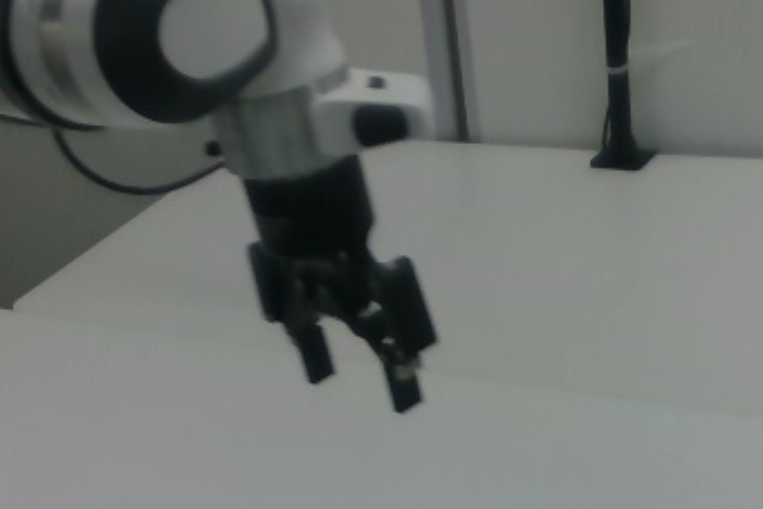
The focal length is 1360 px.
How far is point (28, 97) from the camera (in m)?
0.744
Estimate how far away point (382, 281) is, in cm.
81.2
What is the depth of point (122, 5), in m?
0.677
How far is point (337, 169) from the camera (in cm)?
82.0
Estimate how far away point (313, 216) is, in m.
0.813
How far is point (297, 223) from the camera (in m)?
0.816
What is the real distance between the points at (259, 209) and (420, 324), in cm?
12.0
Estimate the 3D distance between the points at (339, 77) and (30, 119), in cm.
17.8
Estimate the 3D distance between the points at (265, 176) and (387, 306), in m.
0.106
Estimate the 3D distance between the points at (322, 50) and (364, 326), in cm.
16.8
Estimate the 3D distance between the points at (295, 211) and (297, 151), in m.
0.040
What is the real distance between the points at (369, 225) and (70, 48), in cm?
21.7
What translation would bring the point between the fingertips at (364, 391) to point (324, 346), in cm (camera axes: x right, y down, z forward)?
-2.9, -3.2, 2.4
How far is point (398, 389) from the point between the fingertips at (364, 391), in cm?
5.3
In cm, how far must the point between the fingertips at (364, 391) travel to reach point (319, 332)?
5.5
